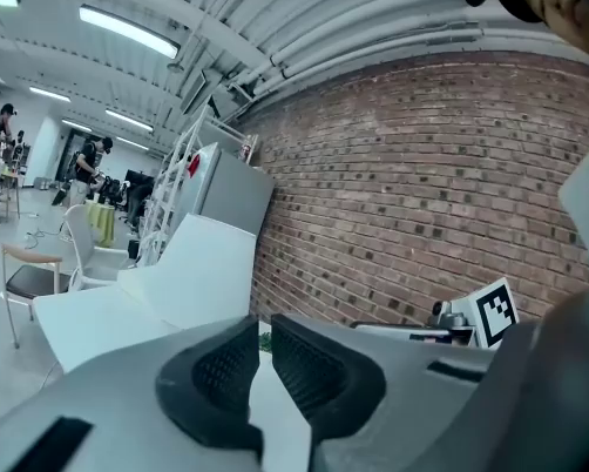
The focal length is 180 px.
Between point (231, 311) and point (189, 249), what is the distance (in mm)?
128

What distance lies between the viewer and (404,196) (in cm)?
83.9

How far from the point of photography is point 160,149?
12.715ft

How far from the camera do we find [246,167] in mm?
1153

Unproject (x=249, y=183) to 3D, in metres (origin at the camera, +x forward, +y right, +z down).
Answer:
(1.199, -0.315, -0.373)

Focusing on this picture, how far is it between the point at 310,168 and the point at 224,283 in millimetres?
1171

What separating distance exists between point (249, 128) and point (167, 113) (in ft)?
8.930

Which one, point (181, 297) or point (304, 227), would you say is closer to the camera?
point (181, 297)

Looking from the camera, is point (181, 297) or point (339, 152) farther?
point (339, 152)

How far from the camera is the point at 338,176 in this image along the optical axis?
110.3 centimetres

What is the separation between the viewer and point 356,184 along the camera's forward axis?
1.017 meters

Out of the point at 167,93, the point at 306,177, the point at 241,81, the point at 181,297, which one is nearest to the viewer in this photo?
the point at 181,297

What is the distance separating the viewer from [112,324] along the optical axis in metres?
0.300

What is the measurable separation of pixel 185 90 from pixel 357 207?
3447 millimetres

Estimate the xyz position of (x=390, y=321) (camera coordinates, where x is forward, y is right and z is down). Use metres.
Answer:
(0.769, 0.459, 0.399)

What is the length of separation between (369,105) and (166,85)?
3.441 metres

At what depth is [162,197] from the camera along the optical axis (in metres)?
1.883

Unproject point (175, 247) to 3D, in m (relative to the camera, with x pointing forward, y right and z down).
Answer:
(0.262, -0.202, 0.021)

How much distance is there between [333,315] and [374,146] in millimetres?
1004

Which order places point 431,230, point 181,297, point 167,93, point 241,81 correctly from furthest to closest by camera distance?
point 167,93, point 241,81, point 431,230, point 181,297

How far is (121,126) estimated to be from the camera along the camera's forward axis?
2.806 meters

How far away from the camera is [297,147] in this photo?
139.7 cm

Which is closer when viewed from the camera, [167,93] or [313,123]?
[313,123]
